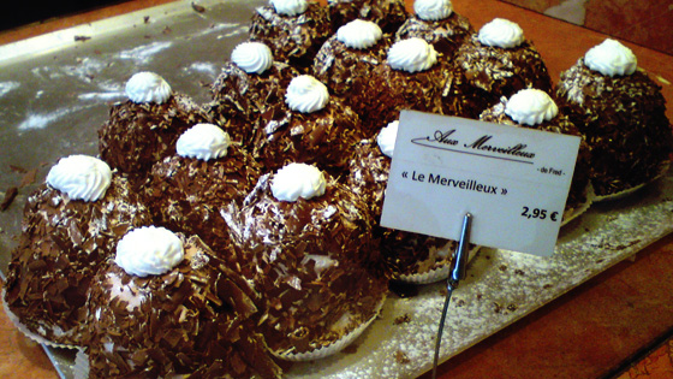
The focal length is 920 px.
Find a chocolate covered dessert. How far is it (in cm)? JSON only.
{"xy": [309, 260], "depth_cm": 42.8}
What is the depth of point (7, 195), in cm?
57.6
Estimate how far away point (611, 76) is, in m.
0.540
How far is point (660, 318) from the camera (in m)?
0.488
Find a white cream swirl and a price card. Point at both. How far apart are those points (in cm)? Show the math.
White cream swirl: at (149, 252), depth ≈ 39.5 cm
Price card: at (480, 181), depth ≈ 37.1 cm
Gap in the image plane ≈ 14.1 cm
Depth gap = 39.5 − 37.1 = 2.4 cm
Distance = √(gap in the image plane² + depth gap²) = √(14.1² + 2.4²) = 14.3 cm
